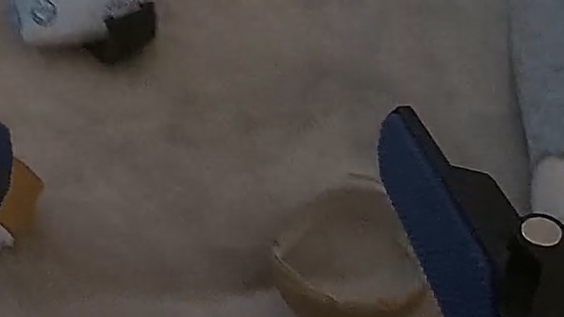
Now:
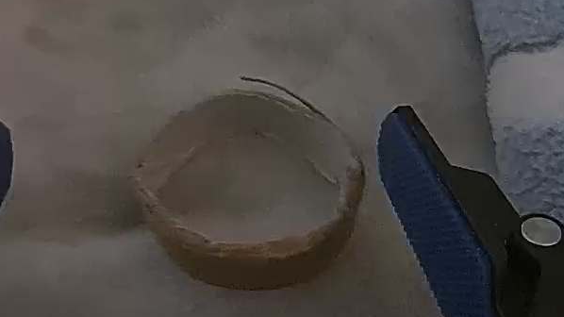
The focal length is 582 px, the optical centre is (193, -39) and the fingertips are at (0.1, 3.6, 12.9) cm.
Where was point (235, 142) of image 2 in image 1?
[343, 225]
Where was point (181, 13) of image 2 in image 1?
[292, 117]
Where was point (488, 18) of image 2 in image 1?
[535, 128]
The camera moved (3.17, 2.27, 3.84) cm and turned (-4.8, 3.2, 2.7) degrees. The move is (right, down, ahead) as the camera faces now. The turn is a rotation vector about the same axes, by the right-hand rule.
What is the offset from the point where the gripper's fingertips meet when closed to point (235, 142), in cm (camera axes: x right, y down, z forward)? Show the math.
In image 1: (343, 225)
Lens distortion: too large to triangulate
Estimated depth ≈ 14.5 cm
Right of the camera ≈ 1.1 cm
Down from the camera ≈ 4.7 cm
From the fingertips = (right, down, depth) - fingertips = (1.1, 4.7, 14.5) - (0.1, 3.6, 12.9) = (1.0, 1.1, 1.6) cm
Would closing now pinch that exact spot? maybe
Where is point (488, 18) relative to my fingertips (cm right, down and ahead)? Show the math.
In image 1: (535, 128)
Lens distortion: too large to triangulate
Estimated depth ≈ 14.9 cm
Right of the camera ≈ 8.3 cm
Down from the camera ≈ 1.6 cm
From the fingertips = (right, down, depth) - fingertips = (8.3, 1.6, 14.9) - (0.1, 3.6, 12.9) = (8.2, -2.0, 2.0) cm
Would closing now pinch that exact spot? no
